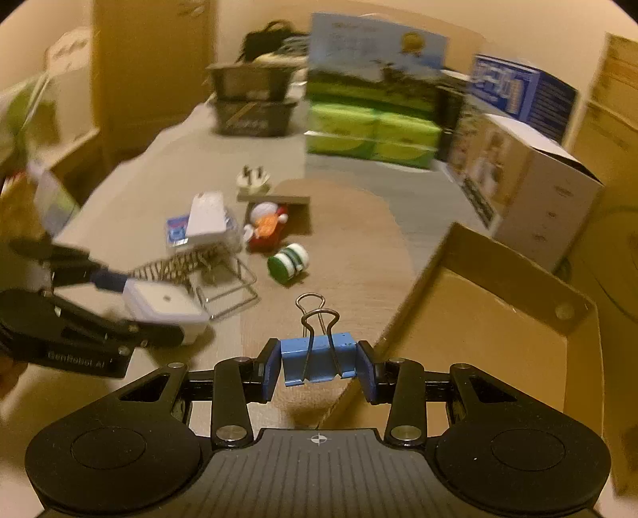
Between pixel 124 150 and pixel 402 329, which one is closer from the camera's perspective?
pixel 402 329

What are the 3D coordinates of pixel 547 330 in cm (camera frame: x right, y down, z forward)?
(27.5, 6.5, 27.5)

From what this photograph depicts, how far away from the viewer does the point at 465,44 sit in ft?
3.844

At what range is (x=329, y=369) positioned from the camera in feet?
0.435

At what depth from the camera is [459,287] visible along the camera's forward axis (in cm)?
31.3

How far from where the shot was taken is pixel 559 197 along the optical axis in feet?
0.784

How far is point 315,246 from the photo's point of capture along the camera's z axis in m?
0.344

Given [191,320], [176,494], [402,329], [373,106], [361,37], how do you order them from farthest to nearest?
1. [373,106]
2. [361,37]
3. [402,329]
4. [191,320]
5. [176,494]

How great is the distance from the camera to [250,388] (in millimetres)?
93

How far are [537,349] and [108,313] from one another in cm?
45.2

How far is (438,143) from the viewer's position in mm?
515

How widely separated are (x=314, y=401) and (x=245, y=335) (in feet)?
0.270

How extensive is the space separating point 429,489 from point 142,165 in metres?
0.620

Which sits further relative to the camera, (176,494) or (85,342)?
(85,342)

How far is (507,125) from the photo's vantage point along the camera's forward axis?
10.13 inches

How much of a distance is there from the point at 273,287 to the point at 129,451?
251 millimetres

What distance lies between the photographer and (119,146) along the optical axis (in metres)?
1.674

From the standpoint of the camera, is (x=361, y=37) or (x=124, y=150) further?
(x=124, y=150)

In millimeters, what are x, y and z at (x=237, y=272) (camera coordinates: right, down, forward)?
(-82, -4, 302)

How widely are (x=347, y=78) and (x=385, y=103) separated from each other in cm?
9.0

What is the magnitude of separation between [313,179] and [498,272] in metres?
0.313

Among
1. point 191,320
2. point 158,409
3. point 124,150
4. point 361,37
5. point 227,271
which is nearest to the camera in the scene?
point 158,409

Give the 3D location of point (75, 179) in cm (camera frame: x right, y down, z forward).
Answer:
(-101.0, -40.4, 90.1)
